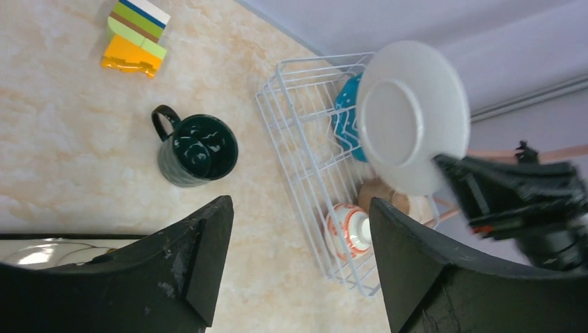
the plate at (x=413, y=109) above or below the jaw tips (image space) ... above
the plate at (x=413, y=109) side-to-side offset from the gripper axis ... right by 13.0 cm
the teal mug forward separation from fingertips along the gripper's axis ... 23.6 cm
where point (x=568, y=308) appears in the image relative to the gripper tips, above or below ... below
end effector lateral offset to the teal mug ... left by 15.5 cm
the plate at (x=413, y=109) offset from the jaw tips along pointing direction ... 18.8 cm
